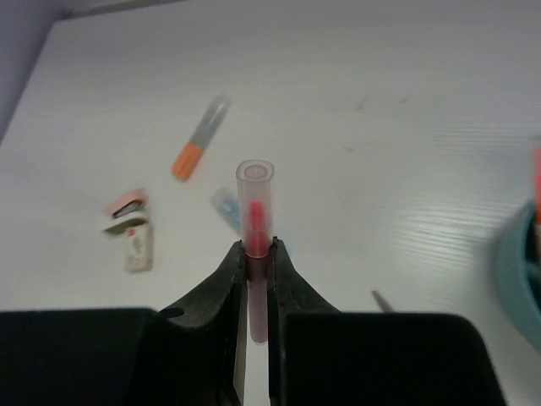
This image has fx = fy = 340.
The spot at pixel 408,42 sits 0.359 meters from the camera.
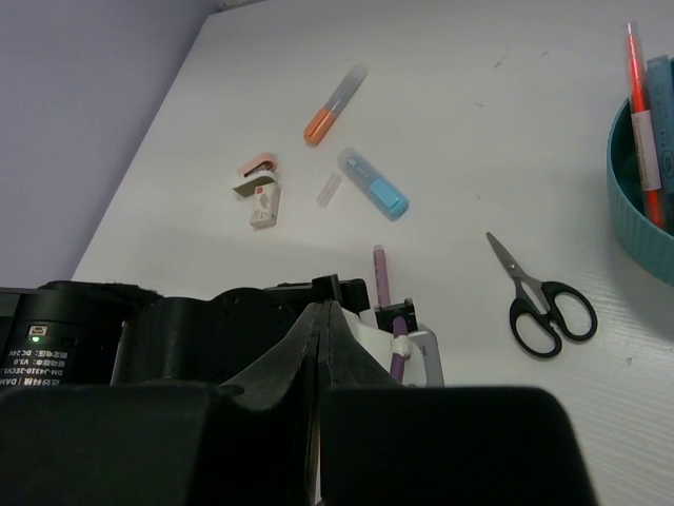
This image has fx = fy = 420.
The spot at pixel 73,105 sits 0.712 meters from the camera.
